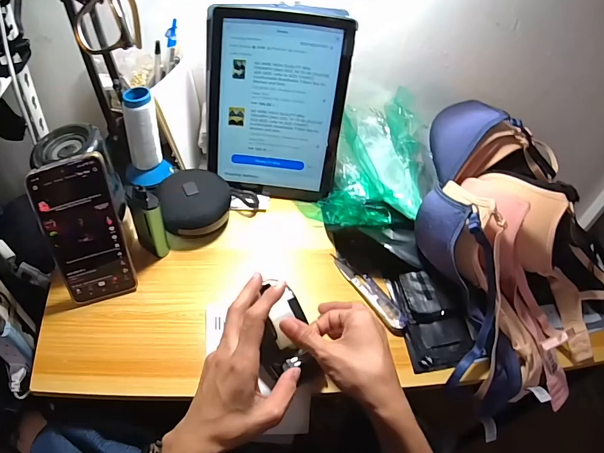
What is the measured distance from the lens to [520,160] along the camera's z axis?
51.0 cm

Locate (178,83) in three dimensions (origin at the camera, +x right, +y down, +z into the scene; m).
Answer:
(-0.147, -0.183, 0.476)

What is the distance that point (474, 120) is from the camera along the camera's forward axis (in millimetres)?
492

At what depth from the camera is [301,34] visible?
0.424 meters

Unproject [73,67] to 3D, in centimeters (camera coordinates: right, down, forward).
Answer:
(-31.8, -24.7, 50.0)

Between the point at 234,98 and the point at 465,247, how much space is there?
0.306m

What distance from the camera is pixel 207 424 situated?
274 millimetres

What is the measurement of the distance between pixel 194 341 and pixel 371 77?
1.374ft

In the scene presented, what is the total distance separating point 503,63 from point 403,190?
286mm

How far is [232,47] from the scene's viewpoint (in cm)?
43.1

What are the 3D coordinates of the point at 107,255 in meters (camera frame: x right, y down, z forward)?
(-0.197, 0.025, 0.385)

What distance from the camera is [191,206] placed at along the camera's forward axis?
460 millimetres

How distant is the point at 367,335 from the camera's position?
0.322 meters

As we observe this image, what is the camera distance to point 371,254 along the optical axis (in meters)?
0.486

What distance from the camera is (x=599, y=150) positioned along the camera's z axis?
676 mm
